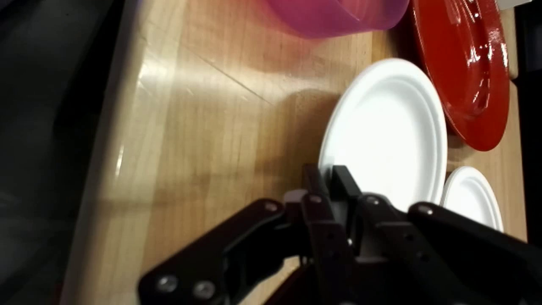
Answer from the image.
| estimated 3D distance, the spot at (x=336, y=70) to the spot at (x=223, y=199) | 13 cm |
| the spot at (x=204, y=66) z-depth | 16 cm |
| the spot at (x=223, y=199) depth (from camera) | 15 cm |
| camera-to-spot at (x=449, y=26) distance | 36 cm |
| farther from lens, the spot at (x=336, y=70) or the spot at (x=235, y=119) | The spot at (x=336, y=70) |
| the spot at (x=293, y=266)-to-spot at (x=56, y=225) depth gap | 53 cm |
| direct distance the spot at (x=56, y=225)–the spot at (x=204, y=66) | 74 cm |
